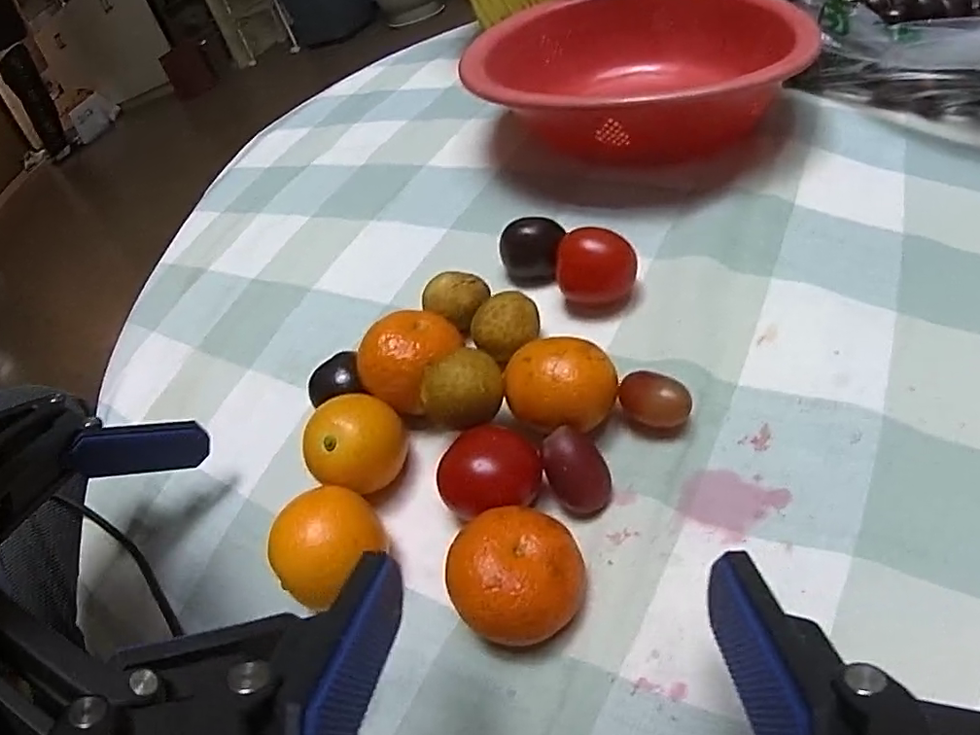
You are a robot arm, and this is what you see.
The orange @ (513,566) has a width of 4 centimeters.
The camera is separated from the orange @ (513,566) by 15 centimeters.
